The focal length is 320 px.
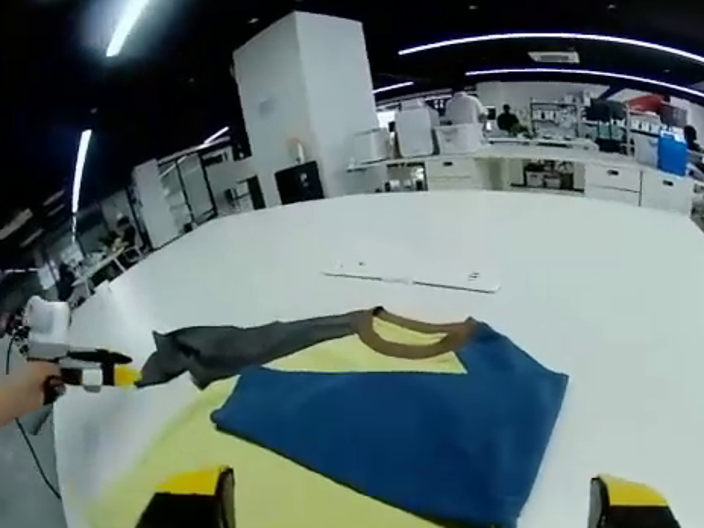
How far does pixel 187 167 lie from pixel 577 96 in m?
7.757

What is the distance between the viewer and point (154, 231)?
5.191 metres

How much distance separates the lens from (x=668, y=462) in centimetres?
10.7

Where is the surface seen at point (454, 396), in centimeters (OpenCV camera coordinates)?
(8.2, 10.7, 23.3)

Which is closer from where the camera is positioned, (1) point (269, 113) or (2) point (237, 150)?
(1) point (269, 113)

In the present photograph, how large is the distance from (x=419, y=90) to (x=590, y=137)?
11.179ft

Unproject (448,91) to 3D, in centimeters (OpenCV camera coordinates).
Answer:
(179.8, -373.0, 586.0)

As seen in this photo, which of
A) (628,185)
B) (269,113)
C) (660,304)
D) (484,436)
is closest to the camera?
(484,436)

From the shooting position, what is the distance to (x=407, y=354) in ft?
1.001

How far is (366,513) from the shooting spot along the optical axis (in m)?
0.164

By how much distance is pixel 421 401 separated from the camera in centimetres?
23.9

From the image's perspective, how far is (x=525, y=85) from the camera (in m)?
5.256

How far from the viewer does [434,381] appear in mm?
256

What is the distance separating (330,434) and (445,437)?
0.093 metres

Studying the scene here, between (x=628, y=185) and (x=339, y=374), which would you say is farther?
(x=628, y=185)

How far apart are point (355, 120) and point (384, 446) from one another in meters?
3.229

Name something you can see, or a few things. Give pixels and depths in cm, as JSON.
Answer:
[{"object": "broad white pillar", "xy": [314, 105], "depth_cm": 262.1}, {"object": "broad white table", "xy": [636, 287], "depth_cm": 30.8}, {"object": "thin white template strip", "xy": [411, 275], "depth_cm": 47.4}]

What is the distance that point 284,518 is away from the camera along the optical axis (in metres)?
0.171
